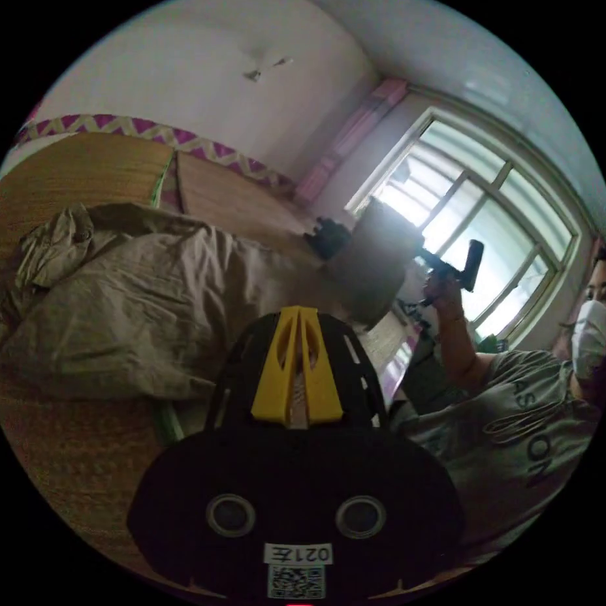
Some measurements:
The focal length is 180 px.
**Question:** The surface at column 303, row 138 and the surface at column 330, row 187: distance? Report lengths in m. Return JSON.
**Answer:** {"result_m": 0.78}

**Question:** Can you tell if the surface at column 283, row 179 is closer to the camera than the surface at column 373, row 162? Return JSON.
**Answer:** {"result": false}

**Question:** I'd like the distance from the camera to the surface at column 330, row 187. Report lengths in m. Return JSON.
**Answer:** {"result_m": 2.17}

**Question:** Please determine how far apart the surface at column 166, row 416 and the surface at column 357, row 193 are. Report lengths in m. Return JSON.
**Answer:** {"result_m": 2.52}

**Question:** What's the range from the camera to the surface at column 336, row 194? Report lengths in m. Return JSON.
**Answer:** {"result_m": 2.14}

